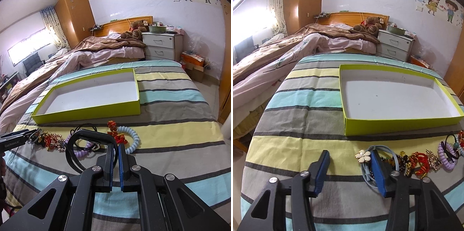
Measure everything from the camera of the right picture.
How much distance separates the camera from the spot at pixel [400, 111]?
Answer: 17.3cm
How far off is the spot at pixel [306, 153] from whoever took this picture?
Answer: 11.9cm
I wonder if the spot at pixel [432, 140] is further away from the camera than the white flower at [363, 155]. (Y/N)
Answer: Y
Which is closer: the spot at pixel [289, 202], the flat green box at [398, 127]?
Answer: the spot at pixel [289, 202]
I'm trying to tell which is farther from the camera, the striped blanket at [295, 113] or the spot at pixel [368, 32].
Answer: the spot at pixel [368, 32]
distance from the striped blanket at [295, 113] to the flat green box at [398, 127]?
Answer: 15.1cm
